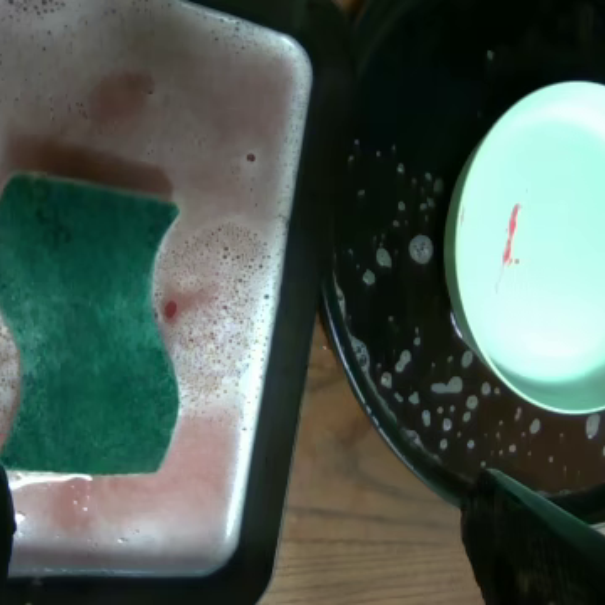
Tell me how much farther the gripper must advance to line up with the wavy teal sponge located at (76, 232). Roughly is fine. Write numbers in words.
Thirteen centimetres.
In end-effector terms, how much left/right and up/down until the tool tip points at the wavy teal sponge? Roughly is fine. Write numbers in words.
Left by six centimetres, up by zero centimetres.
